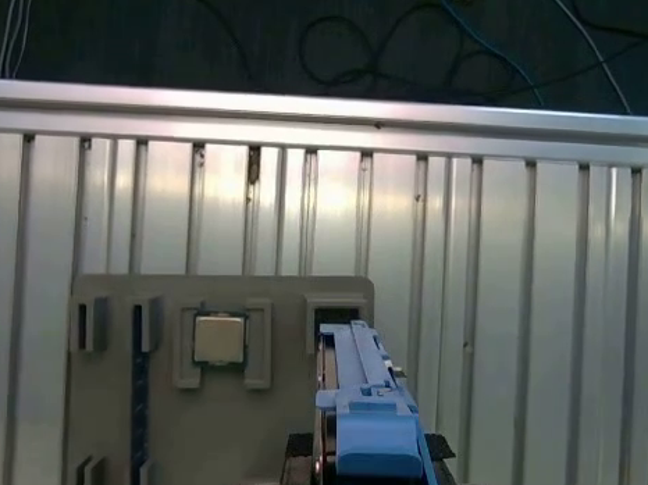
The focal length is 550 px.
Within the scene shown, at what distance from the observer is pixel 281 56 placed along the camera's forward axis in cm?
124.6

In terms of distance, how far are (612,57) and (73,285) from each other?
1308 millimetres

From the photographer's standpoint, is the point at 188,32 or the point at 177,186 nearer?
the point at 177,186

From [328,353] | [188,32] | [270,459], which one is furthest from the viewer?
[188,32]

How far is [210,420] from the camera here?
1.235 feet

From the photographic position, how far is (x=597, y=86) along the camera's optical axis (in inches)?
49.83

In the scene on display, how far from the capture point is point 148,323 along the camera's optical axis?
1.166 feet

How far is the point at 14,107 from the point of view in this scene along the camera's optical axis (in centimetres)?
39.2

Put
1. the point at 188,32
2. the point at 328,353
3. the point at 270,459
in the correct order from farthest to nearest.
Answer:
the point at 188,32
the point at 270,459
the point at 328,353

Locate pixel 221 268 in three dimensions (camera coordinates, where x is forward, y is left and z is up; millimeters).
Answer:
(389, 72, -19)

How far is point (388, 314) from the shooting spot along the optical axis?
1.287 feet

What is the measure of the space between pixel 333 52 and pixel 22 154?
96.5 cm

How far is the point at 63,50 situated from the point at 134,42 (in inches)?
6.31

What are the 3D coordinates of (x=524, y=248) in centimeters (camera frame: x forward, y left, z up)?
(40.1, -14.7, -0.4)

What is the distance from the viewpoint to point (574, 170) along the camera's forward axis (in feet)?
1.314

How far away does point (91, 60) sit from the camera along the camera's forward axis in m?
1.235

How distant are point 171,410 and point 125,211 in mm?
142

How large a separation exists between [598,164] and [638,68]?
107.7cm

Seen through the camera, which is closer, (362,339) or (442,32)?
(362,339)

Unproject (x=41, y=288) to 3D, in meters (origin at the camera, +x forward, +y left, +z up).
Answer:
(0.386, 0.199, -0.032)

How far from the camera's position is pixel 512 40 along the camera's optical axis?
126.2 cm

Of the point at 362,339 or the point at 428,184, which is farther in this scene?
the point at 428,184

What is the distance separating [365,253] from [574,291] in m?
0.156
